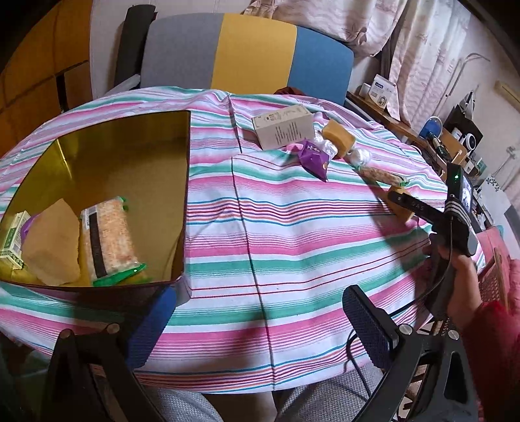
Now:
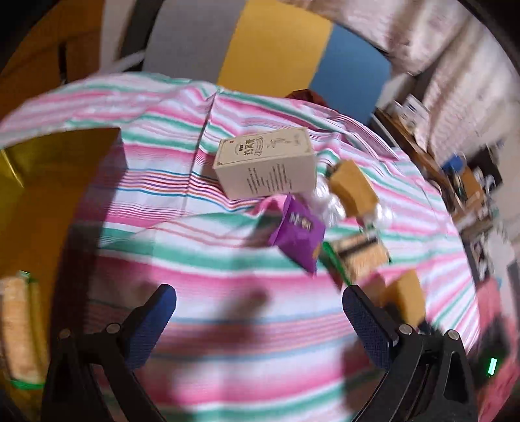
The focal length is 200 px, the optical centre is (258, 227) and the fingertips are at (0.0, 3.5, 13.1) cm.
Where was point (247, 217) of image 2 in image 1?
[282, 152]
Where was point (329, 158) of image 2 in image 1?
[317, 127]
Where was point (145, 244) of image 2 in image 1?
[226, 166]
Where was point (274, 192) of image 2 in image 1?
[291, 142]
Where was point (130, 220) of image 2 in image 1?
[207, 161]
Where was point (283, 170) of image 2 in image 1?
[295, 126]
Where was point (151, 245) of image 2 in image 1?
[231, 167]
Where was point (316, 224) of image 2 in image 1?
[321, 151]
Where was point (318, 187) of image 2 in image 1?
[316, 136]
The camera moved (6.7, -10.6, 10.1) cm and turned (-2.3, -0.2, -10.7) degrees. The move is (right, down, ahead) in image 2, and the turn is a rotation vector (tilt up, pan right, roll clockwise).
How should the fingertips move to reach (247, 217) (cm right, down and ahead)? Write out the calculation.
Same point in image 1: (282, 152)
Lens distortion: small
Without the rotation = (282, 152) rotated by (2.3, 0.2, 10.7) degrees = (298, 149)
Parallax in y = 149 - 217 = -68 px
Pixels from centre = 149 - 227 = -78 px
Depth = (focal length · move down - pixels from centre · move ahead) / parallax = (200 · (-10.6) - (-78) · 10.1) / (-68) = (-2120 - (-787.8)) / (-68) = -1332.2 / (-68) = 19.6 cm
Right of the camera = (x - centre x) · depth / focal length = (247 - 258) · 19.6 / 200 = -1.1 cm
Down from the camera = (y - centre y) · depth / focal length = (217 - 227) · 19.6 / 200 = -1.0 cm
Offset = (right, down, depth) - fingertips = (-1.1, -1.0, 19.6) - (0.0, 3.5, 13.1) = (-1.1, -4.5, 6.5) cm
Between the fingers? no
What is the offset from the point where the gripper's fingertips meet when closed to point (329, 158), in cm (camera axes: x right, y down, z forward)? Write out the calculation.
Same point in image 1: (317, 127)
Lens distortion: too large to triangulate
Estimated depth ≈ 29.8 cm
Right of the camera ≈ 11.6 cm
Down from the camera ≈ -11.3 cm
Offset = (right, down, depth) - fingertips = (11.6, -11.3, 29.8) - (0.0, 3.5, 13.1) = (11.6, -14.8, 16.7) cm
Between the fingers? no
